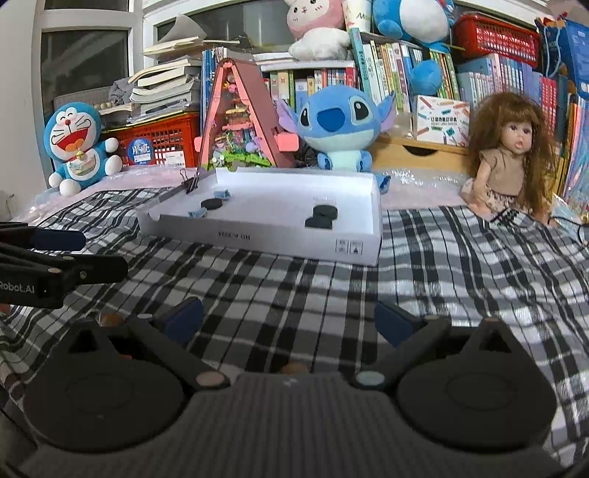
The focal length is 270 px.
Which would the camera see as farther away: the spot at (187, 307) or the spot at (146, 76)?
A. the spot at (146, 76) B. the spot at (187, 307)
A.

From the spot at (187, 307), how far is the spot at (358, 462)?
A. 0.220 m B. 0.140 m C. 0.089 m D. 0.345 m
C.

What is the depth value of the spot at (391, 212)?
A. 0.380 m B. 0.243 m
A.

